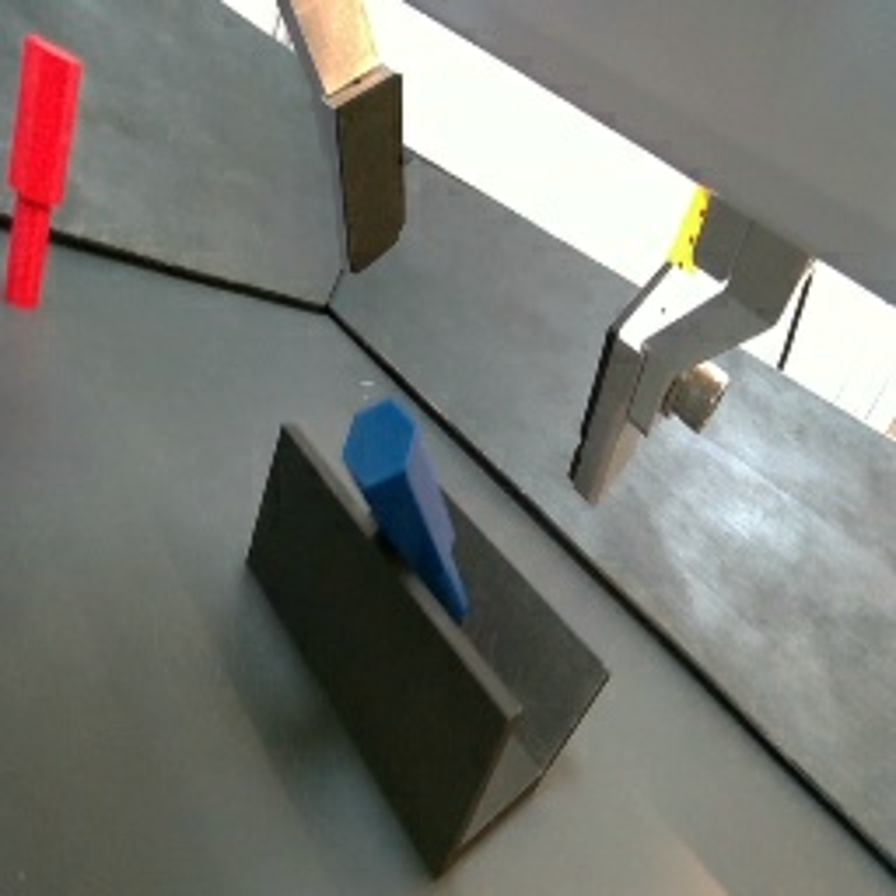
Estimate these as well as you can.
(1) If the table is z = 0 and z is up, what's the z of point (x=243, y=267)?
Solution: 0.017 m
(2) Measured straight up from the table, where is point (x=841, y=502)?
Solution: 0.104 m
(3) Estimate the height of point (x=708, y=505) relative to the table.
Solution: 0.064 m
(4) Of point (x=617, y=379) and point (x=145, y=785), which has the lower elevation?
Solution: point (x=145, y=785)
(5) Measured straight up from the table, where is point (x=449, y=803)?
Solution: 0.018 m
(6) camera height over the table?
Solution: 0.131 m
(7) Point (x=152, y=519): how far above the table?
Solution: 0.000 m
